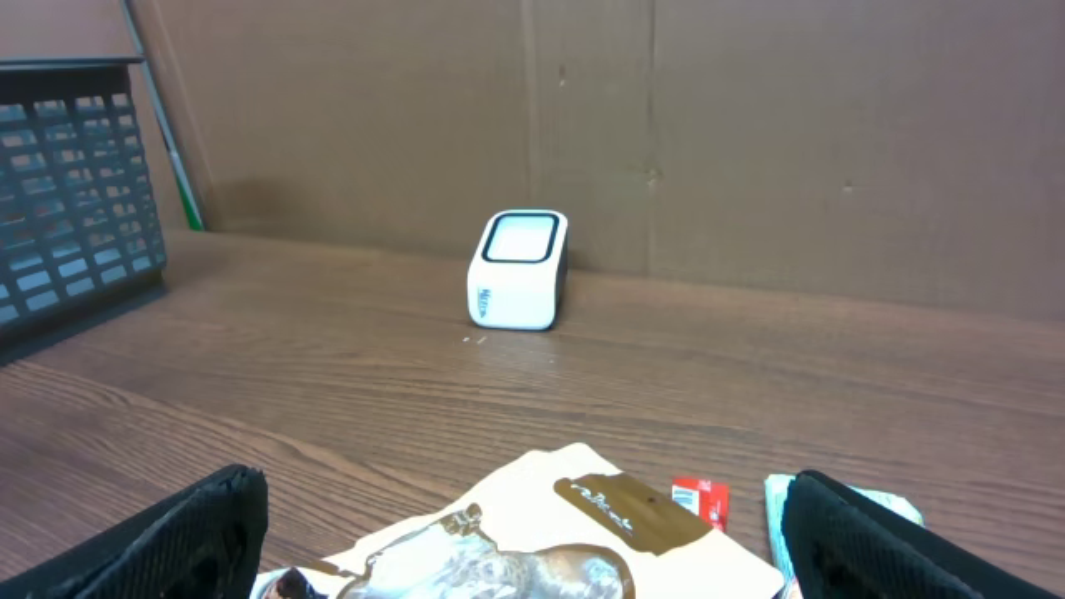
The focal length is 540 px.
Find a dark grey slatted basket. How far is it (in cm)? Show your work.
Location: (84, 252)
Opposite edges: (83, 59), (83, 308)
Apparent size = 308 − 59 = 249 px
Physical size ≈ 26.6 cm
Depth = focal length × physical size ÷ apparent size = 540 × 26.6 ÷ 249 = 57.7 cm
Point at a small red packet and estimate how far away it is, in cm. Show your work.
Location: (701, 496)
Opposite edges: (673, 495), (728, 509)
Apparent size = √((728 − 673)² + (509 − 495)²) = 57 px
Physical size ≈ 3.2 cm
Depth = focal length × physical size ÷ apparent size = 540 × 3.2 ÷ 57 = 30.3 cm
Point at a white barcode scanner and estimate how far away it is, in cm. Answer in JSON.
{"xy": [516, 280], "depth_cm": 52.6}
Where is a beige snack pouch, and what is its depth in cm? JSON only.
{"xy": [559, 529], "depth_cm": 28.4}
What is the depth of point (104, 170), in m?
0.592
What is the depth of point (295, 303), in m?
0.642
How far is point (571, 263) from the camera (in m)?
0.687
